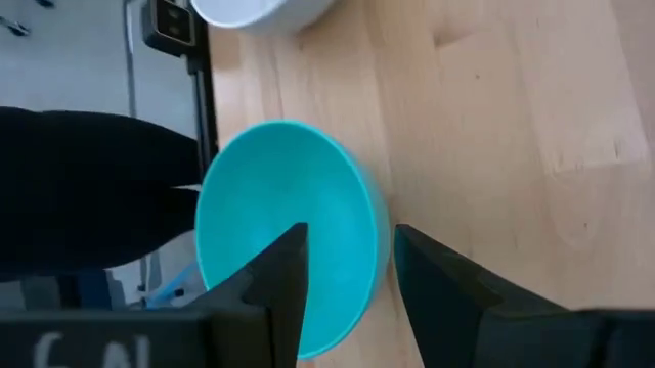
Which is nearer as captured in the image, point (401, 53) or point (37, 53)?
point (401, 53)

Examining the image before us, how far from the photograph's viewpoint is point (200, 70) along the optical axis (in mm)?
358

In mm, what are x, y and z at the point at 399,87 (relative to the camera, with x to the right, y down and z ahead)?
(54, -71, 243)

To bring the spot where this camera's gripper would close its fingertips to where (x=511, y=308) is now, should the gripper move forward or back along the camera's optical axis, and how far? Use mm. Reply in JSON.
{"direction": "back", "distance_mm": 52}

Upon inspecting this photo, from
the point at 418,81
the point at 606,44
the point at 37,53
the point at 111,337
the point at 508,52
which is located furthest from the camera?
the point at 37,53

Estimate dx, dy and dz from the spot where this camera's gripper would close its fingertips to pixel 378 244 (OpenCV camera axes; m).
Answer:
(0.017, 0.014, 0.064)

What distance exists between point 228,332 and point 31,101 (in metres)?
3.393

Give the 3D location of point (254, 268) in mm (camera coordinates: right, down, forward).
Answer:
(-15, 19, 71)

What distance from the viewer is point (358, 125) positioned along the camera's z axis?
0.856 feet

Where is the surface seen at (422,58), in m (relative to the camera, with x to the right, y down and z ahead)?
(0.069, -0.089, 0.235)

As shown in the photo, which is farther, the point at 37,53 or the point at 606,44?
the point at 37,53

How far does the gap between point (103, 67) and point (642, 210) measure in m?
2.607

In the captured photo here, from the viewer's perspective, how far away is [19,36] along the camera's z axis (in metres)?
2.626

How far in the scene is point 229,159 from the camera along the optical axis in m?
0.240

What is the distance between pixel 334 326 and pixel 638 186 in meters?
0.184

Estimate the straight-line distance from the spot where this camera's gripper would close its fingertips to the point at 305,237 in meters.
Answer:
0.024

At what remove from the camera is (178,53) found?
0.353 m

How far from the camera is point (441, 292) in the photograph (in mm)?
79

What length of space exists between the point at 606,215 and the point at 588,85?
0.073m

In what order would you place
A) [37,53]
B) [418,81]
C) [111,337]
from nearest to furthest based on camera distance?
[111,337] < [418,81] < [37,53]

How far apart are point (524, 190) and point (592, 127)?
0.048 m

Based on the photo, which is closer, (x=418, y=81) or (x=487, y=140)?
(x=487, y=140)

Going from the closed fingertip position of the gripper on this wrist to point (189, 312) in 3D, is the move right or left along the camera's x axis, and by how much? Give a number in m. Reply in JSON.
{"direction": "left", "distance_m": 0.025}

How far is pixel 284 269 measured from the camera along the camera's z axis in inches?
2.76

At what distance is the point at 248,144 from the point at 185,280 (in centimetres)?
168.4

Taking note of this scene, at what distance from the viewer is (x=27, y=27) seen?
258.7 centimetres

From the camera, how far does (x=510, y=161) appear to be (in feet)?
0.666
